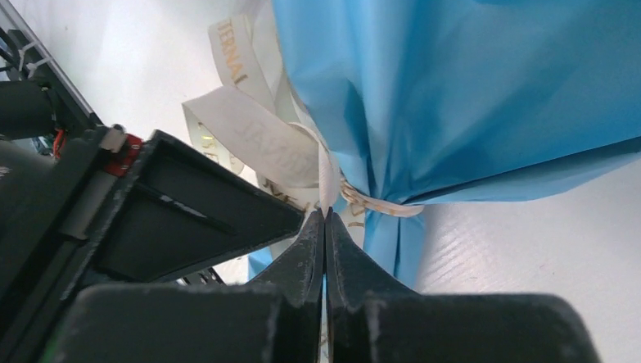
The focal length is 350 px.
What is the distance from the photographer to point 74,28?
360mm

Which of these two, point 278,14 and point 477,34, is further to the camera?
point 278,14

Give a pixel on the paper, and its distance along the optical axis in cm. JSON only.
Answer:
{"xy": [470, 88], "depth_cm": 17.9}

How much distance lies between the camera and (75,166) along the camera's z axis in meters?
0.131

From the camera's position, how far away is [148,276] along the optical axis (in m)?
0.139

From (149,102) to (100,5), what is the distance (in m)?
0.102

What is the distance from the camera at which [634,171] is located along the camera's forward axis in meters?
0.152

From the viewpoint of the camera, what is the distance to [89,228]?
131mm

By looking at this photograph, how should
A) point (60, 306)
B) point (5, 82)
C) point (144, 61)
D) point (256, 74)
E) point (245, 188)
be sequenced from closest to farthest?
point (60, 306) < point (245, 188) < point (256, 74) < point (144, 61) < point (5, 82)

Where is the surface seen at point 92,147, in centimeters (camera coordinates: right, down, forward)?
(-8.6, -1.3, 13.4)

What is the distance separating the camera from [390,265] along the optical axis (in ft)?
0.661

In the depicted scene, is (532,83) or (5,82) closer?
(532,83)

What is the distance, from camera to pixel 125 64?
33.1 cm

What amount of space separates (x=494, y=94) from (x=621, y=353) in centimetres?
14.6

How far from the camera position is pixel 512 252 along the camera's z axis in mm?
189

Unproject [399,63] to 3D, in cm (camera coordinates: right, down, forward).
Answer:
(4.0, -6.0, 17.8)

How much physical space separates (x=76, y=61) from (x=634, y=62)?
46.1 centimetres
